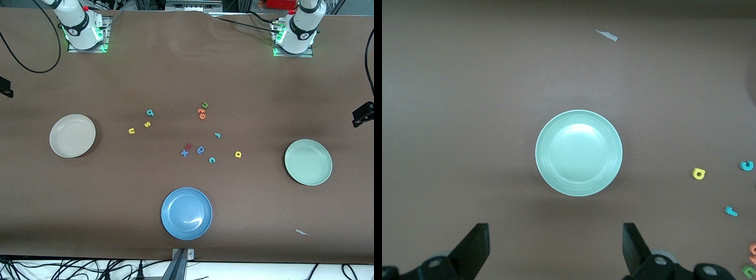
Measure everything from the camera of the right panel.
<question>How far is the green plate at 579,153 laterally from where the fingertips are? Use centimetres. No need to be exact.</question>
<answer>Roughly 3 cm right for the green plate at 579,153.</answer>
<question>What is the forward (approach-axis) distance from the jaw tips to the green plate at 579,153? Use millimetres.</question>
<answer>371 mm forward.</answer>
